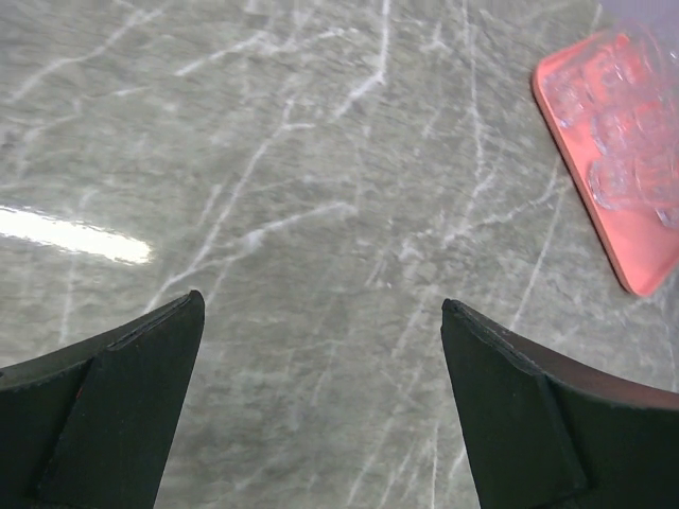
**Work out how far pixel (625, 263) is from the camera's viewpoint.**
49.7 centimetres or so.

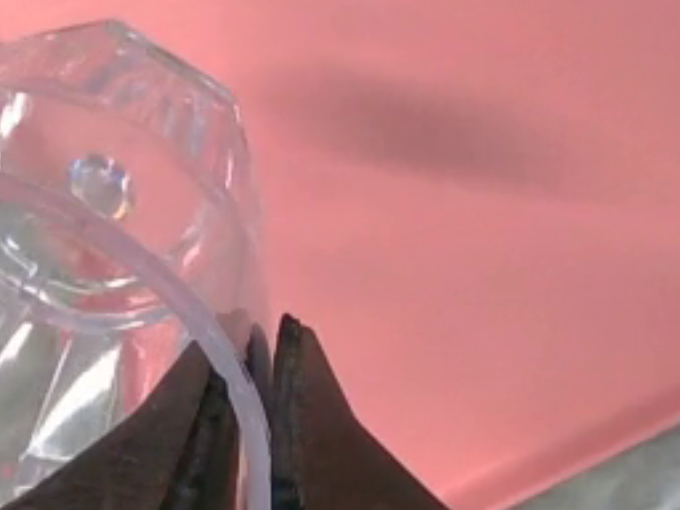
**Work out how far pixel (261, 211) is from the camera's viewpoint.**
29.2 centimetres or so.

